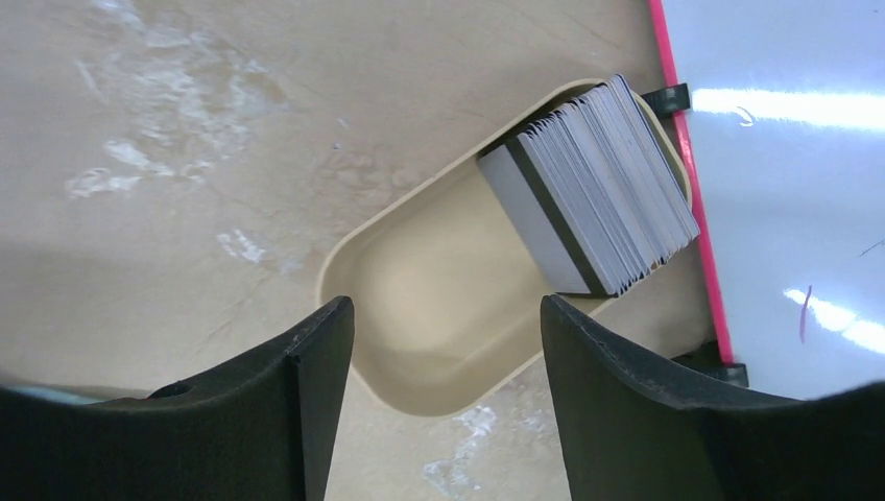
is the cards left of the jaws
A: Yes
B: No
B: No
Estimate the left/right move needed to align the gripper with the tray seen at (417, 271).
Left: 0.017 m
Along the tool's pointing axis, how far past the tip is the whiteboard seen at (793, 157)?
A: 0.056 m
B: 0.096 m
B: 0.096 m
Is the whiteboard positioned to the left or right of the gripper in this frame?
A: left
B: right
B: right
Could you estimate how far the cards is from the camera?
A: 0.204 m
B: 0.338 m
A: 0.204 m
